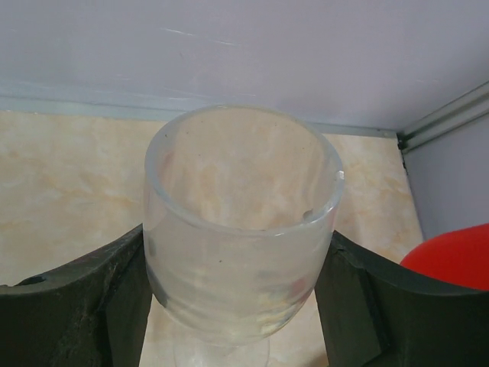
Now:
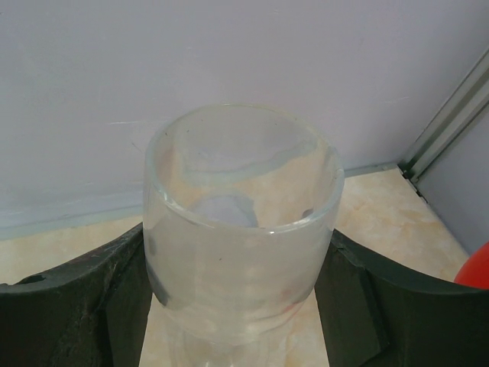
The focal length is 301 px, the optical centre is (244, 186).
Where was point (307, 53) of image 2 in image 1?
[373, 20]
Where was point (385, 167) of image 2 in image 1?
[386, 134]
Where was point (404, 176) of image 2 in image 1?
[398, 146]
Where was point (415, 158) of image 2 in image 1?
[413, 134]
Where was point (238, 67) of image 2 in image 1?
[307, 15]
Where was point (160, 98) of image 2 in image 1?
[225, 22]
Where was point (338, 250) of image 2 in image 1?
on the gripper
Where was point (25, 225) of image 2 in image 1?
[61, 105]
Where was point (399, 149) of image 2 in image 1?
[404, 122]
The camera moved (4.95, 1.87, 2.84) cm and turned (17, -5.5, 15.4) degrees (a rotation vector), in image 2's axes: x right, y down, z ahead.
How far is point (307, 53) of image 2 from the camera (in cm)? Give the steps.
Match in image 1: (373, 20)
Lens distortion: small
Corrected for the turn = (373, 20) rotated by (-17, 5.5, -15.4) degrees = (356, 90)
Shift in x = 356 − 307 = 49 px
Pixels from centre = 356 − 244 = 112 px
Depth = (focal length × move right − pixels from centre × move ahead) / shift = (301 × 4.95 − 112 × 2.84) / 49 = (1489.95 − 318.08) / 49 = 1171.87 / 49 = 23.9 cm
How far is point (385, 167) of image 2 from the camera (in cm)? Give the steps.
Match in image 1: (386, 134)
Lens distortion: small
Corrected for the turn = (386, 134) rotated by (-17, 5.5, -15.4) degrees = (411, 182)
Shift in x = 411 − 385 = 26 px
Pixels from centre = 411 − 244 = 167 px
Depth = (focal length × move right − pixels from centre × move ahead) / shift = (301 × 4.95 − 167 × 2.84) / 26 = (1489.95 − 474.28) / 26 = 1015.67 / 26 = 39.1 cm
